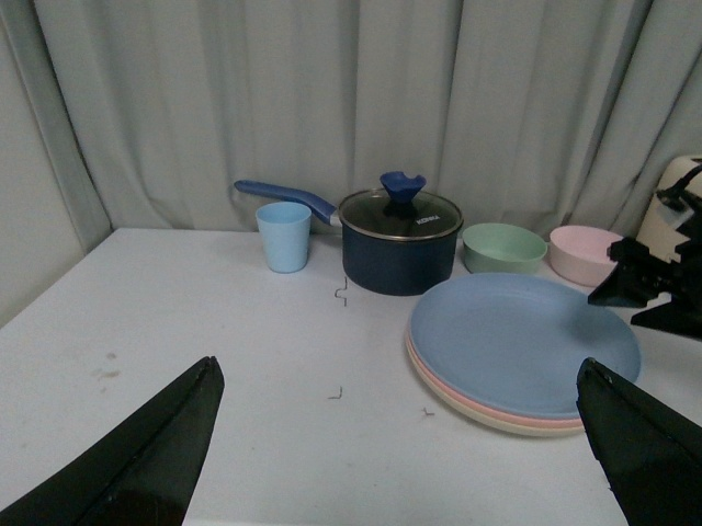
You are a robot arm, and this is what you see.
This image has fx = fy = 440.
Prompt: How far away from the viewer does the spot at x=596, y=124 sit (cm)? Number only.
Response: 61.1

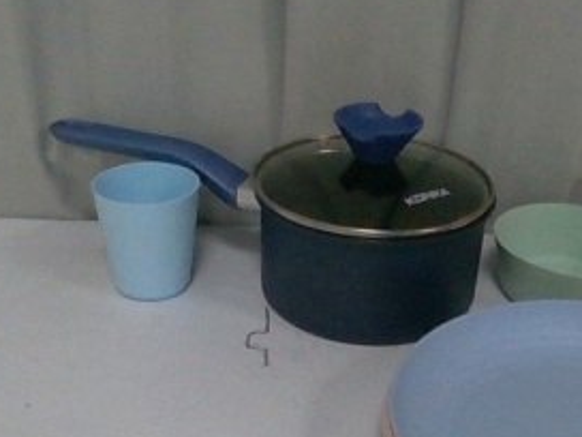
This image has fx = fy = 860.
Prompt: How far away from the viewer does the spot at x=568, y=408 sit (cm)? Number only.
Response: 50.2

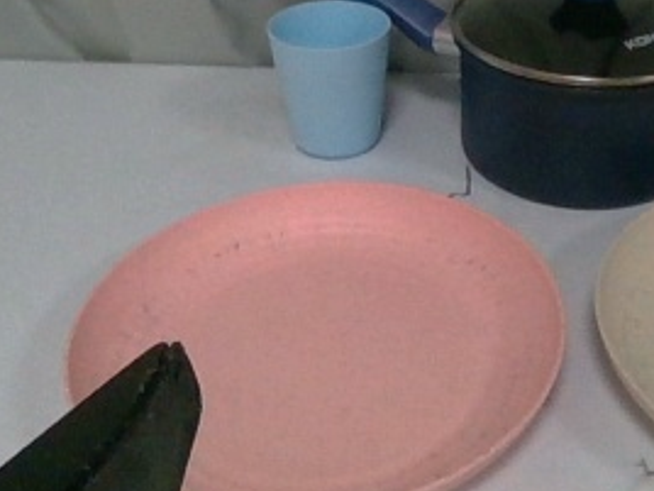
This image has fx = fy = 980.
Prompt: How far away from the viewer does the spot at x=120, y=269 sit (cm)? Number only.
Response: 50.0

